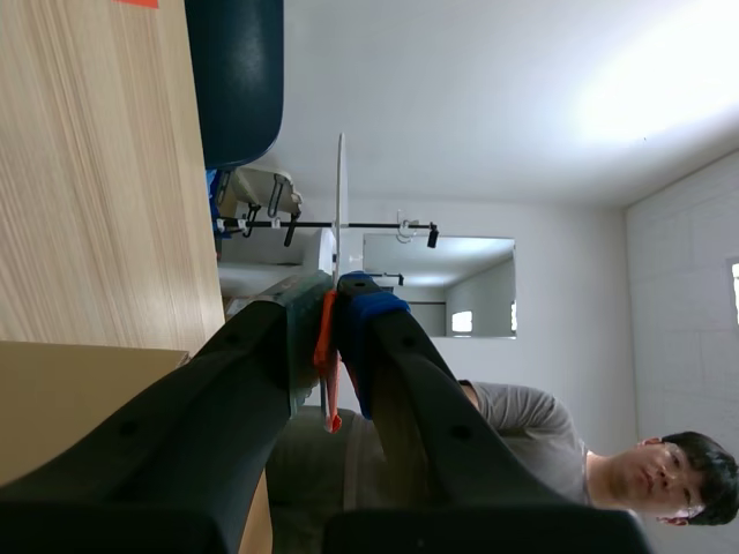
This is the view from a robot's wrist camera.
Input: Which is the more distant of the spot at pixel [572, 334] and the spot at pixel [572, 169]?
A) the spot at pixel [572, 334]
B) the spot at pixel [572, 169]
Output: A)
Input: Which is the more distant of the spot at pixel [470, 25] and the spot at pixel [229, 60]?
A) the spot at pixel [470, 25]
B) the spot at pixel [229, 60]
Output: A)
Input: Which is the more distant of the spot at pixel [648, 260] and the spot at pixel [92, 390]?
A) the spot at pixel [92, 390]
B) the spot at pixel [648, 260]
Output: B)
Input: From the camera, how far is the spot at pixel [601, 308]?
A) 1.25m
B) 2.55m
Output: B)
